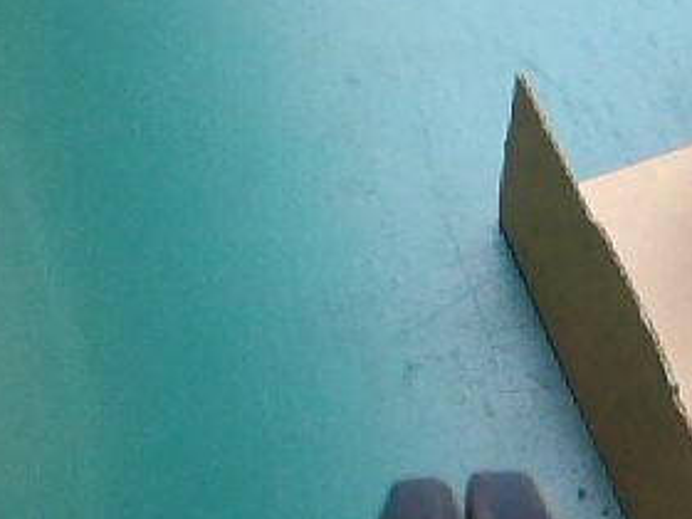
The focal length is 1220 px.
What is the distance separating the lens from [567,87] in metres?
0.51

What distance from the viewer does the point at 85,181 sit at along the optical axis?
20.26 inches

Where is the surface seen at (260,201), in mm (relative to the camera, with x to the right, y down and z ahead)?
(-34, -24, 501)

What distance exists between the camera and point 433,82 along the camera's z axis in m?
0.52

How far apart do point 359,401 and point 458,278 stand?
63 millimetres

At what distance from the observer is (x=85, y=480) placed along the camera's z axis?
1.507 ft

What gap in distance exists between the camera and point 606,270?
1.197ft

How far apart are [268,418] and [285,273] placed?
0.06 m

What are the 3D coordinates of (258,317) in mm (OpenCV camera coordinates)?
(-34, 23, 479)

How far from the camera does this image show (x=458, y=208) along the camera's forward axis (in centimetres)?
48.9

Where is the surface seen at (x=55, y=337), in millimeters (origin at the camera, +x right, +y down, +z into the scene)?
(-112, 30, 486)

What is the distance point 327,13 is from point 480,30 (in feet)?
0.22

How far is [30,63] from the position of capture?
0.54 m

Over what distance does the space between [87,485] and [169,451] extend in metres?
0.03

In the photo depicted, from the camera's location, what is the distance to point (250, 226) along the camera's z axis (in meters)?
0.50

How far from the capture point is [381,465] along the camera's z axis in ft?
1.47

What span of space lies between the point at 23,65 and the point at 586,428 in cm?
28.8

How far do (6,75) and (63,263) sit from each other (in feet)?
0.32
